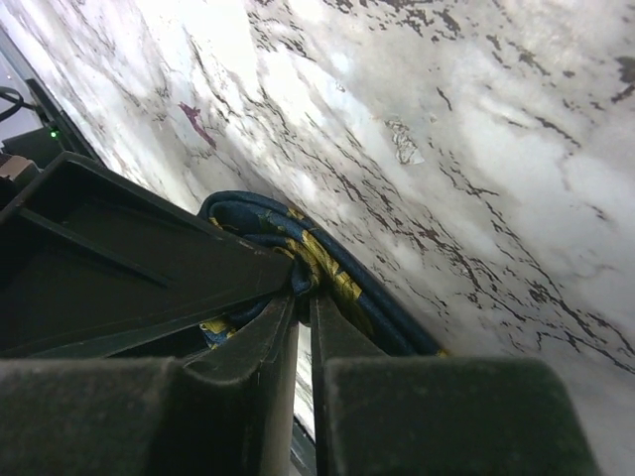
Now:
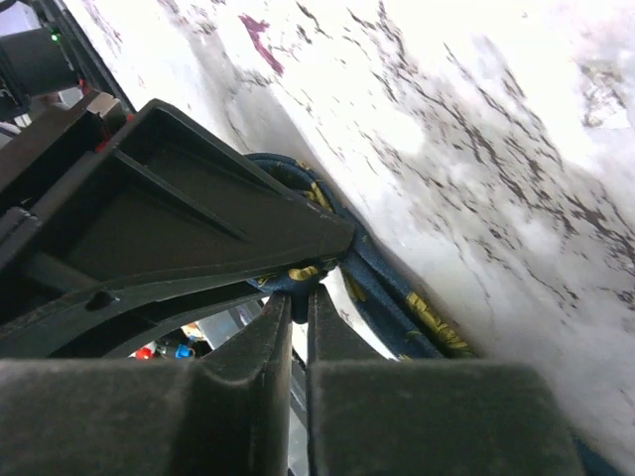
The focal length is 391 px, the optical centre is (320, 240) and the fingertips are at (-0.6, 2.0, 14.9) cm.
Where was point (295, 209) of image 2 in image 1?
[226, 249]
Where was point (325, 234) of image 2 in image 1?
[261, 272]
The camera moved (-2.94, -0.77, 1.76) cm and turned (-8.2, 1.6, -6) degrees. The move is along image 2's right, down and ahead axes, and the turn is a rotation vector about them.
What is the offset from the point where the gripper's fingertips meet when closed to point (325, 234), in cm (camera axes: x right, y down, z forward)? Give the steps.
In image 1: (261, 272)
Lens distortion: small
With the camera's turn undone = (261, 272) rotated by (8.2, -1.6, 6) degrees = (250, 209)
Parallax in x = 250 - 325 = -75 px
Pixels from centre = 250 - 320 = -70 px
Depth = (focal length × move right - pixels from centre × move ahead) / parallax = (391 × (-2.94) - (-70) × 1.76) / (-75) = (-1149.54 - (-123.2)) / (-75) = -1026.34 / (-75) = 13.7 cm
Right of the camera = (x - centre x) × depth / focal length = (325 - 320) × 13.7 / 391 = 0.2 cm
Down from the camera = (y - centre y) × depth / focal length = (234 - 240) × 13.7 / 391 = -0.2 cm
Offset = (right, down, depth) - fingertips = (0.2, -0.2, 13.7) - (-0.6, 2.0, 14.9) = (0.8, -2.2, -1.2) cm
Between the fingers? no
